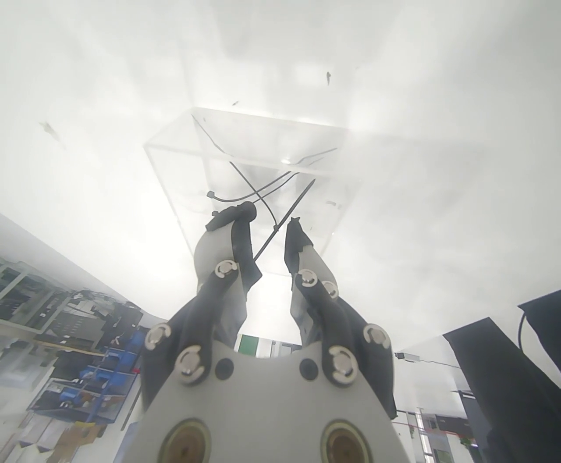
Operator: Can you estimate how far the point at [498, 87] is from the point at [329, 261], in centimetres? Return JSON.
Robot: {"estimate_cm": 15.5}
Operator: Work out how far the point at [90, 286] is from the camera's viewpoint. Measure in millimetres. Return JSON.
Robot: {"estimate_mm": 2805}
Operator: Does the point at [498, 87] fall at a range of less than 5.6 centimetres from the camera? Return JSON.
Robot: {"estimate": false}
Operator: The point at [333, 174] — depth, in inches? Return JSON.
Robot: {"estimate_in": 5.0}
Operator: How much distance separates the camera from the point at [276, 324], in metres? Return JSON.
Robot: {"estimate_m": 0.398}
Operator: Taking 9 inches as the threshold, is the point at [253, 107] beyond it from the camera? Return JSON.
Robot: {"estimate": false}
